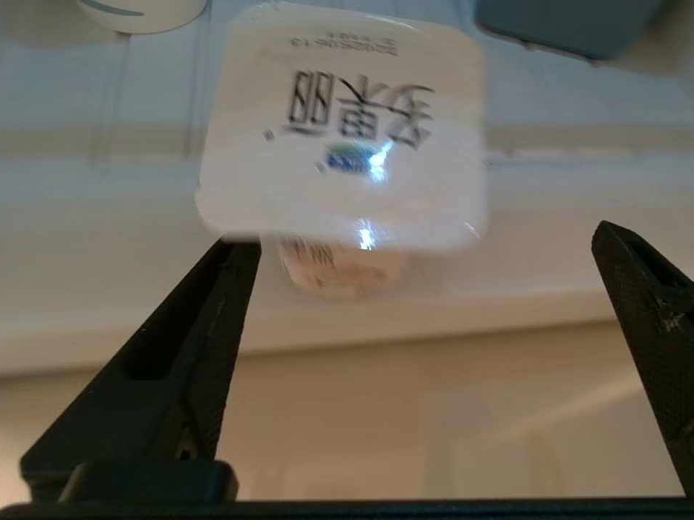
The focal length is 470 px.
Prompt: Does the gap between the lens and point (108, 87) exceed 0.5 m?
Response: No

Prompt: Does the gap between the lens and point (557, 391) exceed 0.08 m?
Response: Yes

Prompt: Does the gap between the lens and point (624, 457) exceed 0.3 m?
Response: No

